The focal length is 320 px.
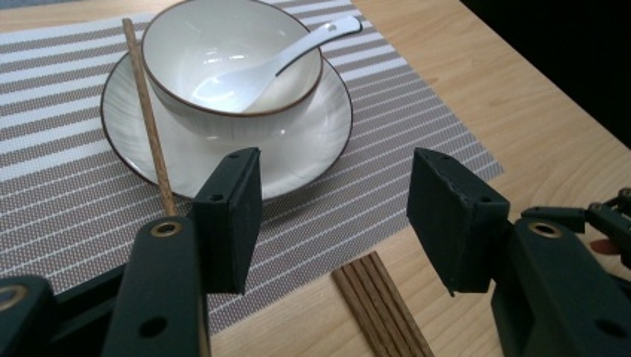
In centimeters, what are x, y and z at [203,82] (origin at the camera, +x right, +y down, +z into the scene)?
(-8.4, -7.2, 24.1)

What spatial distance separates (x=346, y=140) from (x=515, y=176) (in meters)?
0.178

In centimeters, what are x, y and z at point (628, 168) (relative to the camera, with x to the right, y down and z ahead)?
(32.8, -1.0, 33.6)

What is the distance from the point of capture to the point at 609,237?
23.1 centimetres

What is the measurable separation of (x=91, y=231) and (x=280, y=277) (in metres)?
0.124

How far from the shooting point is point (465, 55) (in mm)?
385

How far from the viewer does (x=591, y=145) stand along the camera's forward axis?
34.5 cm

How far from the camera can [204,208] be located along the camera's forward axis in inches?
3.02

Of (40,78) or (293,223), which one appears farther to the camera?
(40,78)

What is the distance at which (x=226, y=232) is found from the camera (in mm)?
78

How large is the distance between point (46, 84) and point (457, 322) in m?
0.357

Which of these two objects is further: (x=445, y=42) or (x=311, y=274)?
(x=445, y=42)

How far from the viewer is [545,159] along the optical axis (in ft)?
1.046

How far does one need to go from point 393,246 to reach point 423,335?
6.2 cm

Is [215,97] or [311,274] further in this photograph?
[215,97]

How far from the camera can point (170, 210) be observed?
18.2cm

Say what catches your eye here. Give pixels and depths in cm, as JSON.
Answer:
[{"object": "striped placemat", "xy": [67, 194], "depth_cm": 21.3}, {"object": "dark ridged wooden strip", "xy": [380, 308], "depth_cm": 20.9}, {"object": "white saucer", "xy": [313, 140], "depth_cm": 26.2}, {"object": "white spoon", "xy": [290, 52], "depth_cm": 22.7}, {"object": "white bowl", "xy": [229, 63], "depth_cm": 24.9}]

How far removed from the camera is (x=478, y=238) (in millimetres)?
78
